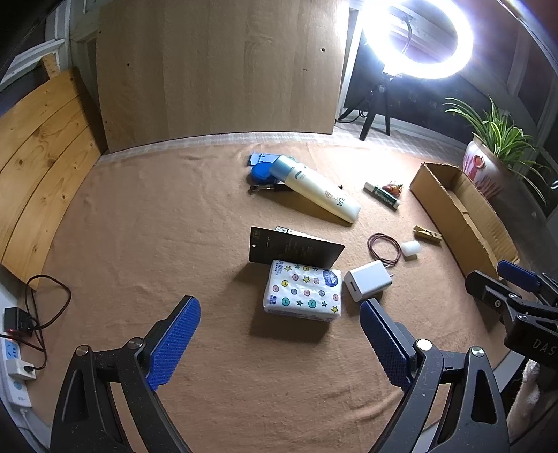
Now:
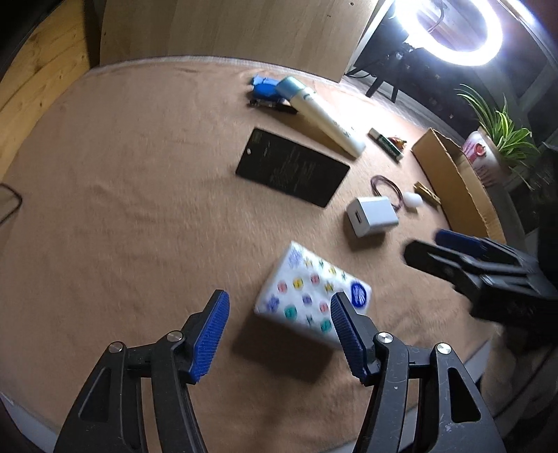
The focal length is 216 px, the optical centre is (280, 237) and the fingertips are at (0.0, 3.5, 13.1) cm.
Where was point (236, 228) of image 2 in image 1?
[252, 313]
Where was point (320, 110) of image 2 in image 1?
[312, 185]
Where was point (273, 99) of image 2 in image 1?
[270, 181]
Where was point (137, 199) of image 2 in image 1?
[173, 297]
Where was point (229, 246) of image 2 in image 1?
[249, 328]
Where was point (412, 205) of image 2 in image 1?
[411, 253]
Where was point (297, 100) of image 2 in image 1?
[290, 181]
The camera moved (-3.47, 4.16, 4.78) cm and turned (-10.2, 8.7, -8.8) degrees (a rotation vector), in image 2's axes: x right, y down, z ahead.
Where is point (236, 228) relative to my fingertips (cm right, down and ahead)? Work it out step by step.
In image 1: (252, 313)
Lens distortion: too large to triangulate
Estimated depth: about 16.9 cm
Right of the camera = (x - centre x) * depth / focal length = (236 - 280) * 16.9 / 216 = -3.4 cm
Down from the camera = (y - centre y) * depth / focal length = (228 - 237) * 16.9 / 216 = -0.7 cm
From the fingertips = (right, down, depth) - fingertips = (-3.4, -0.7, 16.9) - (0.0, 3.5, 13.1) = (-3.4, -4.2, 3.8) cm
Between the fingers? no
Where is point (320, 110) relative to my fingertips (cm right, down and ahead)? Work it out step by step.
In image 1: (312, 185)
Lens distortion: too large to triangulate
Estimated depth: about 23.3 cm
Right of the camera: about 5.1 cm
Down from the camera: about -15.9 cm
From the fingertips = (right, down, depth) - fingertips = (5.1, -15.9, 23.3) - (0.0, 3.5, 13.1) = (5.1, -19.4, 10.2) cm
Between the fingers? no
